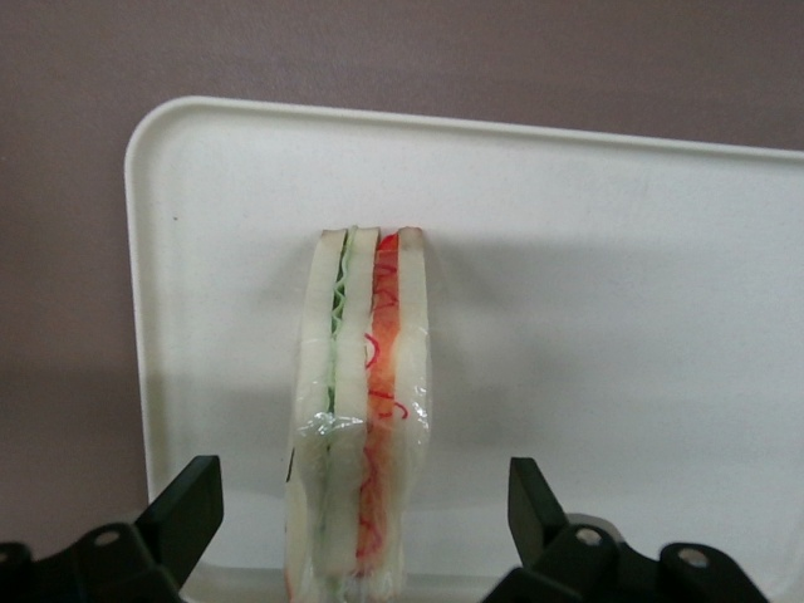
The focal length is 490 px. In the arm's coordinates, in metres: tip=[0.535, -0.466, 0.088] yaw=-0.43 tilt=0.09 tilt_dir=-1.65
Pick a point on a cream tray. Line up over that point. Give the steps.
Cream tray: pixel (603, 315)
Where the gripper would land: (369, 464)
Error right in the picture ~ 0.115 m
Error up in the picture ~ 0.026 m
Picture right, in the arm's axes = (cos(yaw), sin(yaw)) = (cos(-0.43), sin(-0.43)) = (0.909, -0.417)
Picture up, in the arm's axes = (-sin(yaw), cos(yaw)) = (0.417, 0.909)
Move = error right * picture right + error up * picture up = 0.115 * (0.909, -0.417) + 0.026 * (0.417, 0.909) = (0.115, -0.024) m
Goal = tip + move = (0.535, -0.466) + (0.115, -0.024) = (0.650, -0.490) m
Distance to move = sqrt(0.115**2 + (-0.024)**2) = 0.117 m
Lined up already (within 0.02 m)? 0.117 >= 0.02, so no
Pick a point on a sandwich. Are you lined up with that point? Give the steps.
Sandwich: pixel (362, 415)
Where the gripper would land: (369, 464)
Error right in the picture ~ -0.001 m
Error up in the picture ~ 0.024 m
Picture right, in the arm's axes = (cos(yaw), sin(yaw)) = (cos(-0.43), sin(-0.43)) = (0.909, -0.417)
Picture up, in the arm's axes = (-sin(yaw), cos(yaw)) = (0.417, 0.909)
Move = error right * picture right + error up * picture up = -0.001 * (0.909, -0.417) + 0.024 * (0.417, 0.909) = (0.009, 0.022) m
Goal = tip + move = (0.535, -0.466) + (0.009, 0.022) = (0.544, -0.444) m
Distance to move = sqrt(0.009**2 + 0.022**2) = 0.024 m
Lined up (within 0.02 m)? 0.024 >= 0.02, so no
